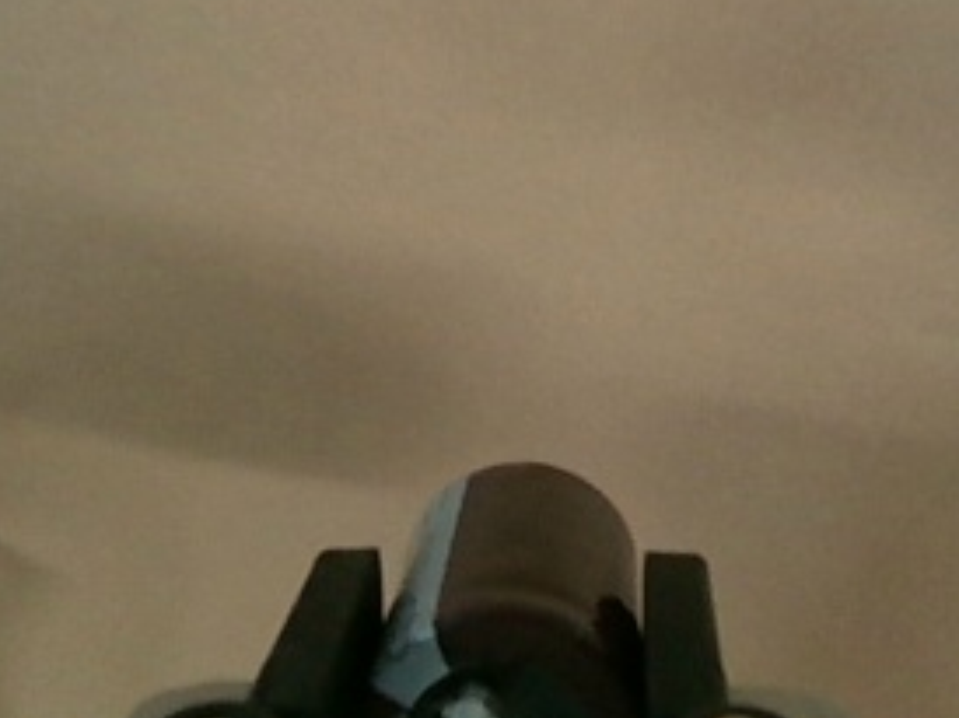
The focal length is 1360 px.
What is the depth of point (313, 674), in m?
0.132
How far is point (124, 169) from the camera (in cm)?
21.3
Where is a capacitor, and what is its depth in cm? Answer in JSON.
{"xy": [505, 688], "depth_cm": 13.4}
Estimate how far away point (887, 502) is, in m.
0.231
